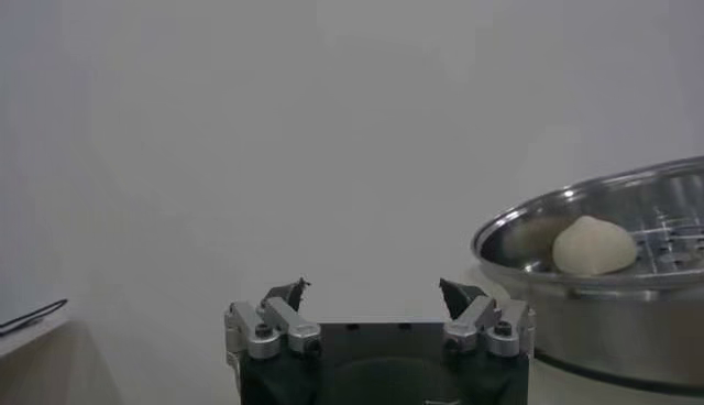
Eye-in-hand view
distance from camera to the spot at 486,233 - 381 mm
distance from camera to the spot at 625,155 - 577 mm
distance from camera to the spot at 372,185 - 576 mm
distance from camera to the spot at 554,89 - 556 mm
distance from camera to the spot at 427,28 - 539 mm
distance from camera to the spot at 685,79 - 559 mm
